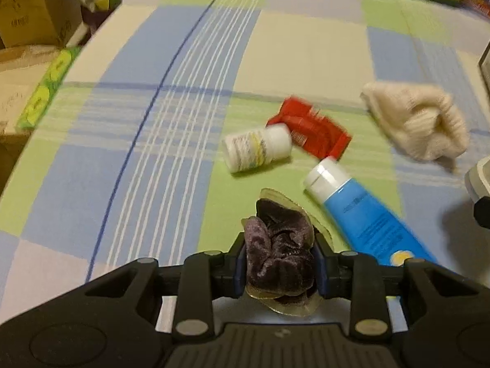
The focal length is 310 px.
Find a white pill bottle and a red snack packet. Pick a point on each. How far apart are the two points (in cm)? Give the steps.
White pill bottle: at (256, 149), depth ≈ 21.9 cm
Red snack packet: at (311, 130), depth ≈ 23.9 cm
Offset across the image ≈ 4.5 cm
Depth offset = 23.9 − 21.9 = 2.0 cm
Total distance = √(offset across the image² + depth offset²) = √(4.5² + 2.0²) = 4.9 cm
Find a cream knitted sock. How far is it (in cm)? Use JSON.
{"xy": [418, 122], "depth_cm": 23.4}
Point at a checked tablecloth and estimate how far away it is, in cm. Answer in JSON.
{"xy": [192, 134], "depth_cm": 25.0}
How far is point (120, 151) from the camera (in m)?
0.23
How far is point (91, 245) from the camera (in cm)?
18.3
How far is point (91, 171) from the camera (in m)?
0.22
